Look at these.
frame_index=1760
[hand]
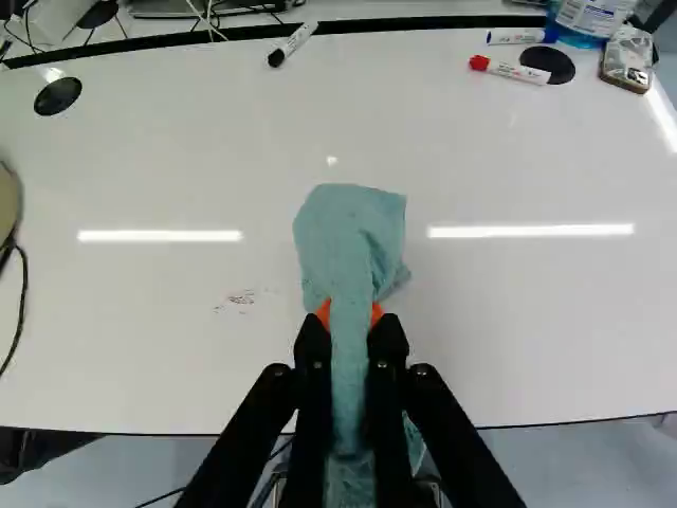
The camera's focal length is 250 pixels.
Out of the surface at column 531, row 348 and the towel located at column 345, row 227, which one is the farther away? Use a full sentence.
Of the surface at column 531, row 348 and the towel located at column 345, row 227, the more remote from the camera is the surface at column 531, row 348.
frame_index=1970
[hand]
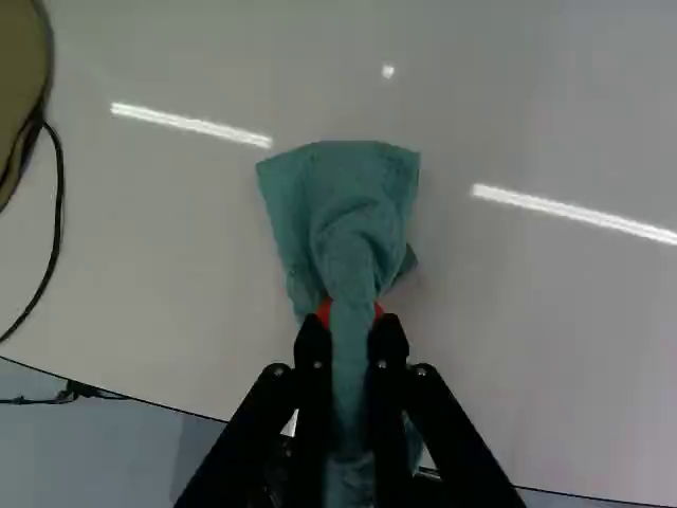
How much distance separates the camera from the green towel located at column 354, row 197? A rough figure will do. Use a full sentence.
The scene depth at the green towel located at column 354, row 197 is 16 cm.
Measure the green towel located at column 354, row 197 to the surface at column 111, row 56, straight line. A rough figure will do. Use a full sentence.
From the green towel located at column 354, row 197 to the surface at column 111, row 56 it is 28 cm.
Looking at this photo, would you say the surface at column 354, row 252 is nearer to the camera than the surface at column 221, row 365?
yes
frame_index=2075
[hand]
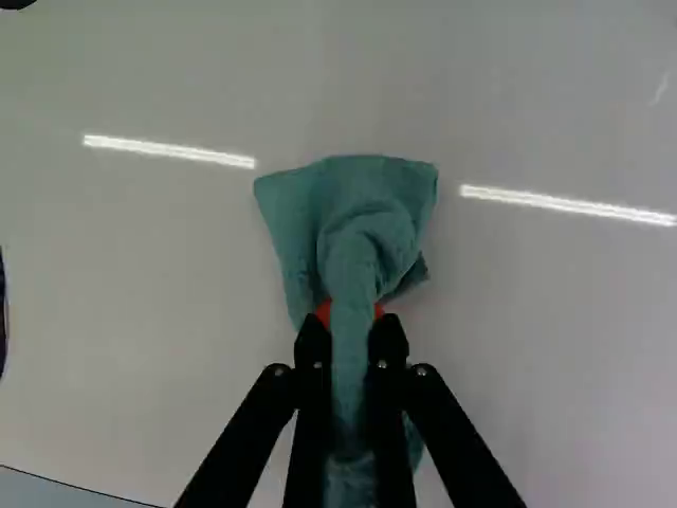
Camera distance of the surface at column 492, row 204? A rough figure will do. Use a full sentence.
The depth of the surface at column 492, row 204 is 21 cm.
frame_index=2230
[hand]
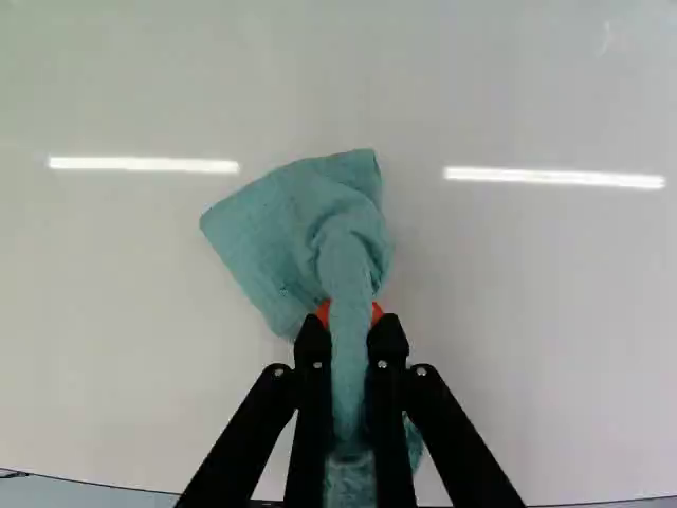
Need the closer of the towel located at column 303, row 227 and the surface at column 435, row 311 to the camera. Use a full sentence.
Of the towel located at column 303, row 227 and the surface at column 435, row 311, the shallower in depth is the towel located at column 303, row 227.
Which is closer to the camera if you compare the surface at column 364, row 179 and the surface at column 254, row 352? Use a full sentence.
Of the surface at column 364, row 179 and the surface at column 254, row 352, the one in front from the camera's view is the surface at column 364, row 179.
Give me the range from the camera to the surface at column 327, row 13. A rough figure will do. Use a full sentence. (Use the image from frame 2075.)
From the look of it, the surface at column 327, row 13 is 23 cm from the camera.
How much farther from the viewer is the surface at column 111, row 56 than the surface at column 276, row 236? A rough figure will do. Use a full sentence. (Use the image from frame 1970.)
The offset in depth of the surface at column 111, row 56 relative to the surface at column 276, row 236 is 4 cm.
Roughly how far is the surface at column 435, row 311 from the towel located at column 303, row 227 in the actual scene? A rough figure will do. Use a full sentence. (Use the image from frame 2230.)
Going straight from the surface at column 435, row 311 to the towel located at column 303, row 227 covers 13 cm.
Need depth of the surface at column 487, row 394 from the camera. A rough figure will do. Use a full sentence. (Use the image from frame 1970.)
The z-distance from the camera to the surface at column 487, row 394 is 20 cm.
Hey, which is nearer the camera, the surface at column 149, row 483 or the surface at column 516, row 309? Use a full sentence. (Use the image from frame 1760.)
In the depth comparison of the surface at column 149, row 483 and the surface at column 516, row 309, the closer one is the surface at column 516, row 309.
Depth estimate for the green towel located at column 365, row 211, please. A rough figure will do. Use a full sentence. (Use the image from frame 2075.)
The picture puts the green towel located at column 365, row 211 at a depth of 16 cm.
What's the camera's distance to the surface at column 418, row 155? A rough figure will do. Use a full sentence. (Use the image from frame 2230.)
The distance from the camera to the surface at column 418, row 155 comes out to 21 cm.
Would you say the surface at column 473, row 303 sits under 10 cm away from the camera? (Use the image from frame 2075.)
no
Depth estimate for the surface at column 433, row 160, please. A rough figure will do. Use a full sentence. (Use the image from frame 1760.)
The range from the camera to the surface at column 433, row 160 is 35 cm.
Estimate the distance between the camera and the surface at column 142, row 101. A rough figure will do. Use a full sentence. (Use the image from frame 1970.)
The surface at column 142, row 101 sits 22 cm from the camera.
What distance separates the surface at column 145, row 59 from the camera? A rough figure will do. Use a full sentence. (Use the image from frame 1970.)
From the lens, the surface at column 145, row 59 is about 23 cm away.
